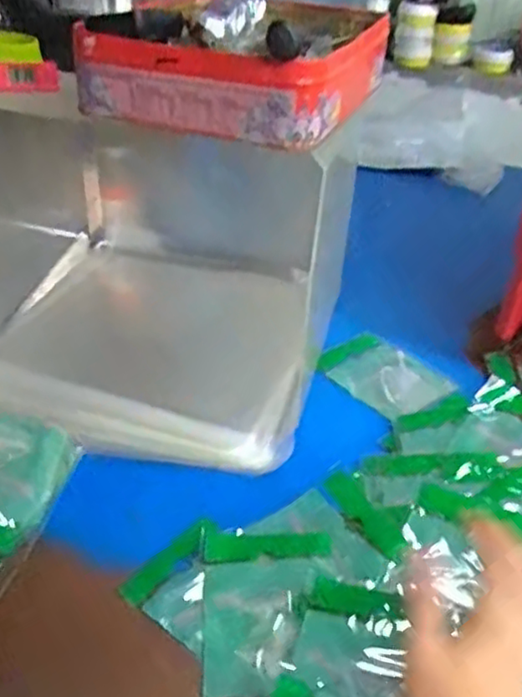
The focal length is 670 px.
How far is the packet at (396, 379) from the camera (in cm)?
70.8
